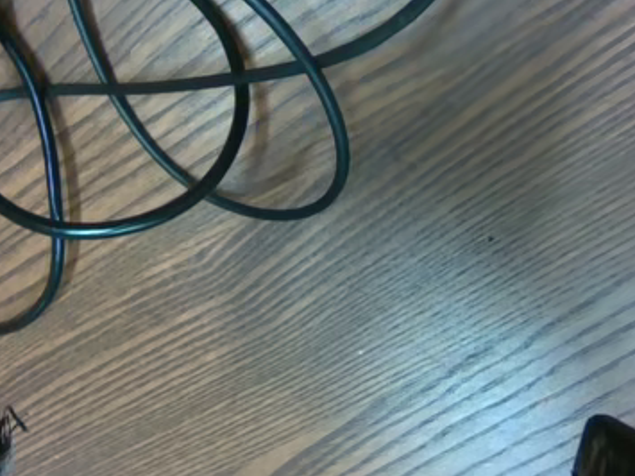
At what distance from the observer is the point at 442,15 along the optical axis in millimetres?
185

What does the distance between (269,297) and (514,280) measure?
0.092 m

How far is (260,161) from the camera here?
0.209 metres

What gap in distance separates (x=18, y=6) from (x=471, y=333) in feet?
0.670

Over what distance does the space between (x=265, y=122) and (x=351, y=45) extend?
0.130 feet

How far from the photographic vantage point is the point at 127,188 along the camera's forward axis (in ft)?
0.719

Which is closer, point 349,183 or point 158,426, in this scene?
point 349,183

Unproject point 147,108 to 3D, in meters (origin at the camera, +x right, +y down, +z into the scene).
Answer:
(-0.062, -0.047, 0.208)

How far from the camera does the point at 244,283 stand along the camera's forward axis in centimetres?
22.8

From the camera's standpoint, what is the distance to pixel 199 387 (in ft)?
0.812

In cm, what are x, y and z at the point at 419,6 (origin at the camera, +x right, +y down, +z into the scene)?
(3.2, -7.3, 18.3)

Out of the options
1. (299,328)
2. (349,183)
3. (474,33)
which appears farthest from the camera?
(299,328)

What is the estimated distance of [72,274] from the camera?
0.774 feet

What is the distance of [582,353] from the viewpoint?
220mm

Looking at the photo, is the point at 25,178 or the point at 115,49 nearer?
the point at 115,49

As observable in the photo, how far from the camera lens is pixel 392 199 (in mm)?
208

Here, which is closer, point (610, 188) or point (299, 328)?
point (610, 188)

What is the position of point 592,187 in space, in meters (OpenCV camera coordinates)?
(0.093, -0.017, 0.198)

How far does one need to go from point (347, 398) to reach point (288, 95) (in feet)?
0.405

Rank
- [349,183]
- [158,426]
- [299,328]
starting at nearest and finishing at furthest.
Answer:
[349,183] < [299,328] < [158,426]

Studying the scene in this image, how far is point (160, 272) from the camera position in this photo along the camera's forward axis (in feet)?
0.755

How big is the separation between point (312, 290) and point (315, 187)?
4.1 centimetres

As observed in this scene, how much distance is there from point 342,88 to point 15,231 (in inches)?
5.71
